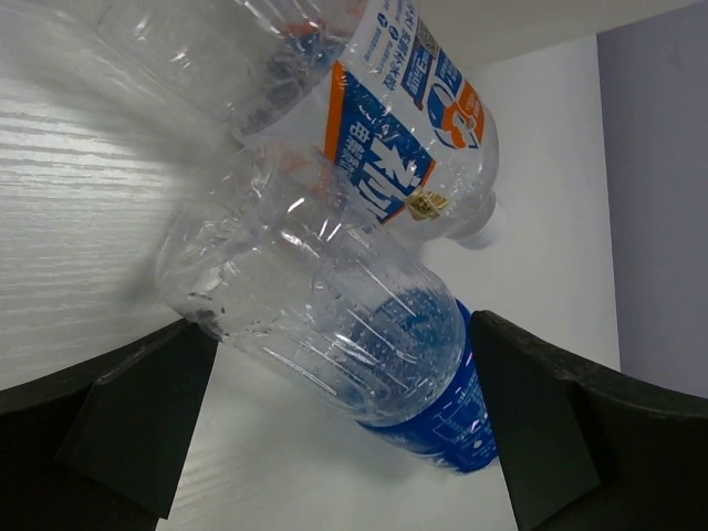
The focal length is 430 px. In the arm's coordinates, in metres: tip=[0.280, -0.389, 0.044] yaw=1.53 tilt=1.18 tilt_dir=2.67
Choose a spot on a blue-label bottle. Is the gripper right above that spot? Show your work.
Blue-label bottle: at (354, 332)
Where the gripper would land: (340, 318)
Error right in the image: about -0.004 m
Error up in the image: about -0.004 m
Image right, in the arm's axes = (cos(yaw), sin(yaw)) = (cos(1.53), sin(1.53)) = (0.041, 0.999)
Image up, in the arm's axes = (-sin(yaw), cos(yaw)) = (-0.999, 0.041)
Move = error right * image right + error up * image up = -0.004 * (0.041, 0.999) + (-0.004) * (-0.999, 0.041) = (0.004, -0.004) m
Goal = tip + move = (0.280, -0.389) + (0.004, -0.004) = (0.284, -0.393) m
Distance to move = sqrt(0.004^2 + (-0.004)^2) = 0.006 m
Lined up (within 0.02 m)? 0.006 < 0.02, so yes
